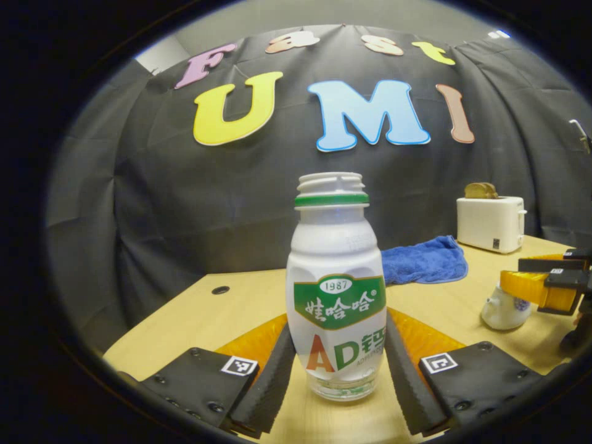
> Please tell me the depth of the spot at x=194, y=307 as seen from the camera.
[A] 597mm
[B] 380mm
B
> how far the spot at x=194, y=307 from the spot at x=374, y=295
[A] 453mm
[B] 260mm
A
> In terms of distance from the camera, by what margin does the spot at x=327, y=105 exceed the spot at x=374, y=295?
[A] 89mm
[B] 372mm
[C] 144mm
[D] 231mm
B
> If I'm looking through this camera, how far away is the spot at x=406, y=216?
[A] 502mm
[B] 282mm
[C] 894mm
A
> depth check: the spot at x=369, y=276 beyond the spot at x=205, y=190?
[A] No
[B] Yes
A
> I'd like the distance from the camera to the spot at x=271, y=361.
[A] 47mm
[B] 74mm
B
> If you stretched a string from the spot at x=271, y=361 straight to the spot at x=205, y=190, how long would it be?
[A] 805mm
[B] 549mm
B
